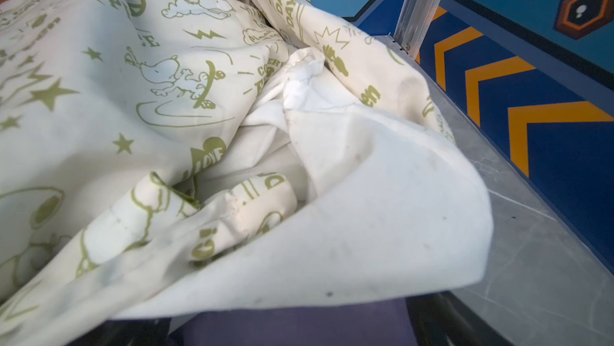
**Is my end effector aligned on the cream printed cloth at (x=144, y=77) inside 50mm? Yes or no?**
No

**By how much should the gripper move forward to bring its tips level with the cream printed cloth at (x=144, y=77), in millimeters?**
75

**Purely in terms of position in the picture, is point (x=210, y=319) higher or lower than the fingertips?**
Lower

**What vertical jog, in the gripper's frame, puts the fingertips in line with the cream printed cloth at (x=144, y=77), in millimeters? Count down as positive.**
-60

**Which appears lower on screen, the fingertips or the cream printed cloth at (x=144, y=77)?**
The fingertips

